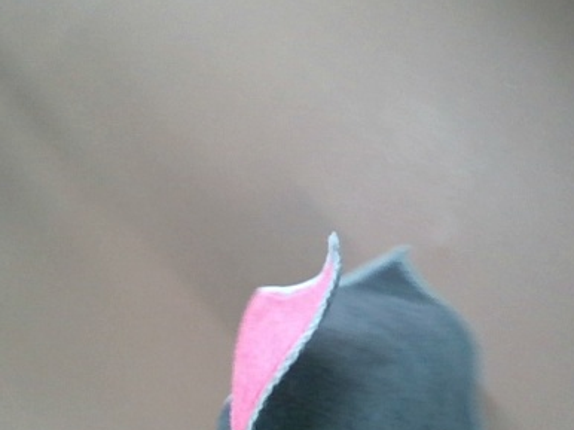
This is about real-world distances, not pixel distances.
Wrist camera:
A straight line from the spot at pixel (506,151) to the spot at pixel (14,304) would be 53.4 cm long.
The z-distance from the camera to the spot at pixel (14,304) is 63.3 cm.
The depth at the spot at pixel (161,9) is 64.1 cm.
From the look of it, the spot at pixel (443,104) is 52.9 cm from the camera.
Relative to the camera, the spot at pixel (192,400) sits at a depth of 55.1 cm.
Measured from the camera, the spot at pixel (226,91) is 59.9 cm away.
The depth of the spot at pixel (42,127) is 66.2 cm.
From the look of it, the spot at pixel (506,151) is 50.5 cm from the camera.
